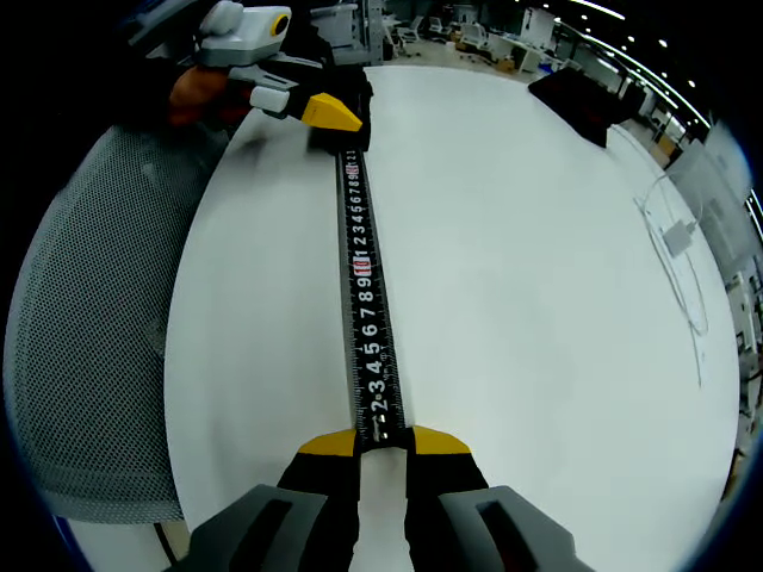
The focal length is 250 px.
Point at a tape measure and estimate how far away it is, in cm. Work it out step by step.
Position in the image: (370, 346)
Endpoints: (342, 302), (385, 296)
Apparent size = √((385 − 342)² + (302 − 296)²) = 43 px
Physical size ≈ 2.3 cm
Depth = focal length × physical size / apparent size = 250 × 2.3 / 43 = 13.4 cm
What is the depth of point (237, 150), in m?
0.236
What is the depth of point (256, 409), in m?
0.129
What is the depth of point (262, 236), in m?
0.176
